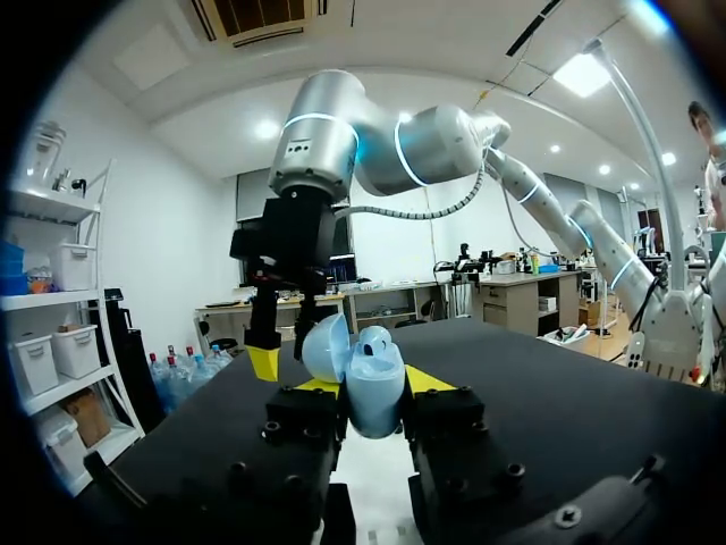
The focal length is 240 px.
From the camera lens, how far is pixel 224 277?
9.115ft

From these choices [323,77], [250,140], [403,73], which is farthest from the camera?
[250,140]

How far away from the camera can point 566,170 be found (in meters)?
2.961

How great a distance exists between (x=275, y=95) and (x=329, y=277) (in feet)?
6.676

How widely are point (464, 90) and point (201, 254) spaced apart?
3333 millimetres

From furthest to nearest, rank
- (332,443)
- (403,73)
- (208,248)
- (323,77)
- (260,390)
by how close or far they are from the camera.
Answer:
1. (208,248)
2. (403,73)
3. (260,390)
4. (323,77)
5. (332,443)

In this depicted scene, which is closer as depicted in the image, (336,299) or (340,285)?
(336,299)

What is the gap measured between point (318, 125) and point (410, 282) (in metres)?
2.671

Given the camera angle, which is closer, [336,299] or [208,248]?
[336,299]

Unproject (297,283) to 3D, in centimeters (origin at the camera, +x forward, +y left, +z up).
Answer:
(23.0, 7.6, -0.6)

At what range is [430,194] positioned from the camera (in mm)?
3057

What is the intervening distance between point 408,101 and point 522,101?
1159mm

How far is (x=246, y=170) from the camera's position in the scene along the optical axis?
2.721 m

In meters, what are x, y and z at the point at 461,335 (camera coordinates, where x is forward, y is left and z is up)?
(0.542, -0.211, -0.141)

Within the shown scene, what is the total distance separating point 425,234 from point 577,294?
2017mm

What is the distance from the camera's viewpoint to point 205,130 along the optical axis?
5.071ft

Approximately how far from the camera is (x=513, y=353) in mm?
372

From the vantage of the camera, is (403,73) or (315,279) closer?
(315,279)

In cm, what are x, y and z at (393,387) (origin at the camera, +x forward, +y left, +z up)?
(9.1, -0.8, -4.5)

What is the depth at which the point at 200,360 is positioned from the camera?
4.128 ft

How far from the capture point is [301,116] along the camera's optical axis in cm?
22.6

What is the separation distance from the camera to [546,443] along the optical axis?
140mm

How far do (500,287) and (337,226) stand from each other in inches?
83.53
